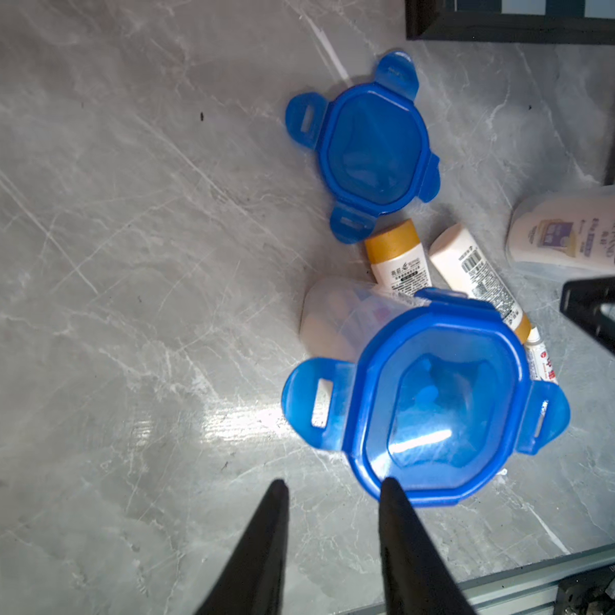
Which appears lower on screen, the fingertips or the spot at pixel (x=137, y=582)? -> the spot at pixel (x=137, y=582)
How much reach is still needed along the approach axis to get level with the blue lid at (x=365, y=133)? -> 21.1 centimeters
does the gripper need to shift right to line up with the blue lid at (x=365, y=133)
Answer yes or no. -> yes
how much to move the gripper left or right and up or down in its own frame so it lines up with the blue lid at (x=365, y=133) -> right 2.1 centimeters, up 7.8 centimeters
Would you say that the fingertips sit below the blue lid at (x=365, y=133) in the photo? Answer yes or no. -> yes
